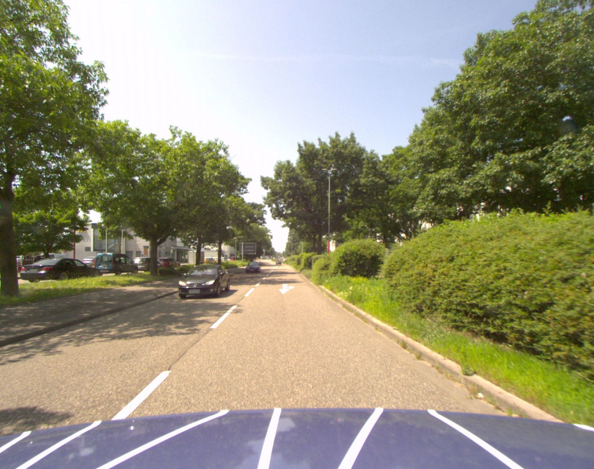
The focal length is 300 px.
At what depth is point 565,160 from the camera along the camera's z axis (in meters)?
14.5

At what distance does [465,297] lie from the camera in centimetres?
474

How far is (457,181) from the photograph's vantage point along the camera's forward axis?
20890 millimetres

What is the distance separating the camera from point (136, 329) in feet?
23.4

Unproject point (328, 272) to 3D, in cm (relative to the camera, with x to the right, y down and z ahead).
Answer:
(158, 205, 1602)

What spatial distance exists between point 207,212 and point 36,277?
530 inches

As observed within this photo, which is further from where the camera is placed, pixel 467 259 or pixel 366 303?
pixel 366 303

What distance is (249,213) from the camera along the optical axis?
28810 millimetres

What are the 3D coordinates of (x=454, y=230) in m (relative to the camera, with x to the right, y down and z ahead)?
(3.51, -0.05, 7.04)

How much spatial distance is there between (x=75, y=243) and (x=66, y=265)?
16.7 metres

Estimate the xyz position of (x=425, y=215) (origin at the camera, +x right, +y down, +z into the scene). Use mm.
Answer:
(12095, -1703, 29766)

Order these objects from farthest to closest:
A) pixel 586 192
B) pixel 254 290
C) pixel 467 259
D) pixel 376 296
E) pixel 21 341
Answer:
pixel 586 192 > pixel 254 290 > pixel 376 296 > pixel 21 341 > pixel 467 259

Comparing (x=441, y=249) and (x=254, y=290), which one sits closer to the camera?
(x=441, y=249)

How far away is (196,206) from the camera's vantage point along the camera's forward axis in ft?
80.7

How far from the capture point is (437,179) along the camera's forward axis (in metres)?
21.6

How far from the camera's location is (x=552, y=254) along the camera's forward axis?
4.03 metres

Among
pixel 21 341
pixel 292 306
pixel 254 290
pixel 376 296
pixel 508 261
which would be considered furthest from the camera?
pixel 254 290

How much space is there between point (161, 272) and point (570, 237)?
23.2m

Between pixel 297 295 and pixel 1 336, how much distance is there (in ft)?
31.9

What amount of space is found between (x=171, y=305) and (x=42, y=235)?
21.8 metres

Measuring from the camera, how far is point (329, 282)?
1394 cm

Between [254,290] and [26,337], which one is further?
[254,290]

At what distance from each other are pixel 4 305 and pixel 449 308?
1233 cm
